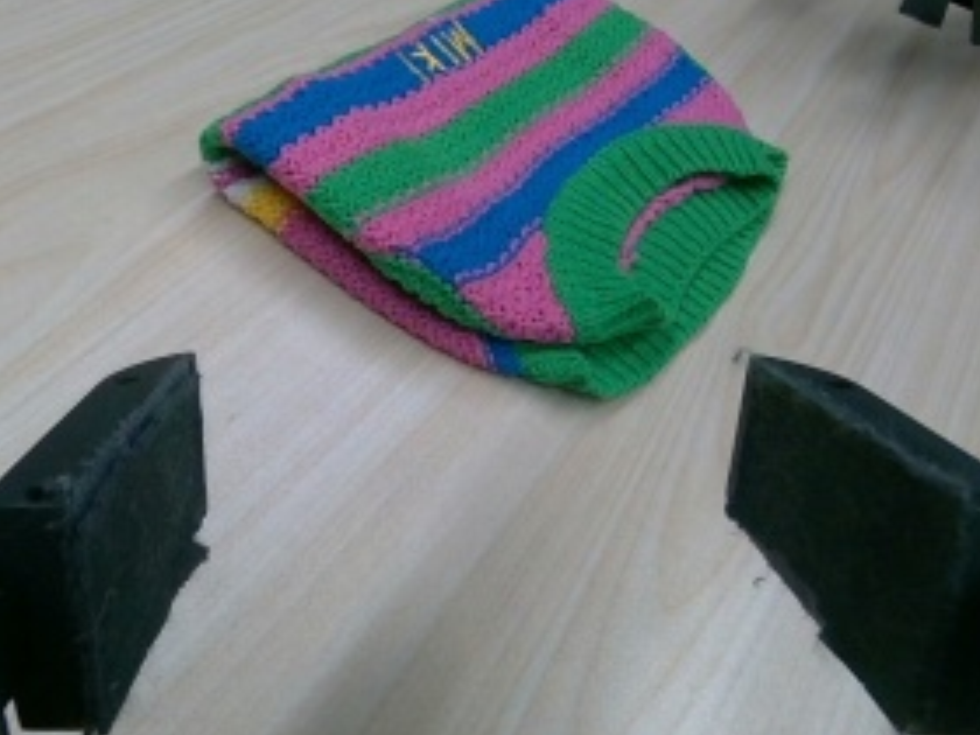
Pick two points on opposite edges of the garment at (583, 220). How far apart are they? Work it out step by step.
Physical span: about 13.1 cm
Endpoints: (359, 52), (709, 315)
Span in pixels = sqrt((709 - 359)^2 + (315 - 52)^2) = 438 px
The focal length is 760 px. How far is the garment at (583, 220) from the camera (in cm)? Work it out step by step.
Distance from the camera = focal length * physical span / span in pixels = 760 * 13.1 / 438 = 22.7 cm
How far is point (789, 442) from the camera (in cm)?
8.7
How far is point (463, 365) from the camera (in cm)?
19.8
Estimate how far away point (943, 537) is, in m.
0.07
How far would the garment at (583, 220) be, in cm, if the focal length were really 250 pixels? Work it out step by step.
Distance from the camera = focal length * physical span / span in pixels = 250 * 13.1 / 438 = 7.5 cm
